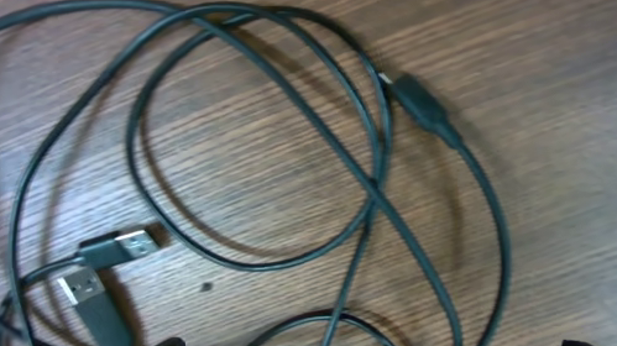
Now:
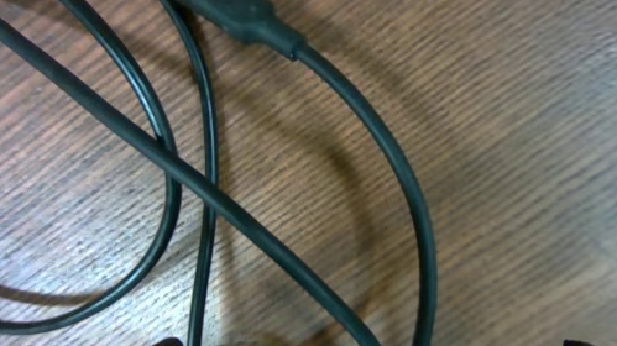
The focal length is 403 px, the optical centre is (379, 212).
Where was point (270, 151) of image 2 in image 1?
[413, 193]
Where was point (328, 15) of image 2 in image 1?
[472, 120]
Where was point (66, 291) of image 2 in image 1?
[258, 247]
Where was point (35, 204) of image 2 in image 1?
[255, 189]
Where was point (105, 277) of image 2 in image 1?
[285, 245]
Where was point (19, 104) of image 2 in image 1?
[267, 126]
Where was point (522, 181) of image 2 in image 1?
[564, 249]
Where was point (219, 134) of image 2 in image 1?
[385, 174]
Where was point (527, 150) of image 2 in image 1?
[572, 231]
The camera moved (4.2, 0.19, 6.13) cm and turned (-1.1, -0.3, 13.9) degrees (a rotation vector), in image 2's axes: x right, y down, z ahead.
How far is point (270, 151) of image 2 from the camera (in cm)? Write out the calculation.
Same point in image 1: (413, 193)
Lens distortion: small
With the camera's turn undone = (413, 193) rotated by (1.1, 0.3, -13.9) degrees = (409, 177)
Disparity in x = 409 − 270 = 139 px
Pixels from centre = 409 − 379 = 30 px
Depth = (focal length × move right − pixels from centre × move ahead) ÷ disparity = (403 × 4.2 − 30 × 6.13) ÷ 139 = (1692.6 − 183.9) ÷ 139 = 1508.7 ÷ 139 = 10.9 cm
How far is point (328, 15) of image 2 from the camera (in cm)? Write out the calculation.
Same point in image 1: (472, 120)
Lens distortion: small
With the camera's turn undone = (472, 120) rotated by (1.1, 0.3, -13.9) degrees = (449, 92)
Disparity in x = 449 − 328 = 121 px
Pixels from centre = 449 − 379 = 70 px
Depth = (focal length × move right − pixels from centre × move ahead) ÷ disparity = (403 × 4.2 − 70 × 6.13) ÷ 121 = (1692.6 − 429.1) ÷ 121 = 1263.5 ÷ 121 = 10.4 cm
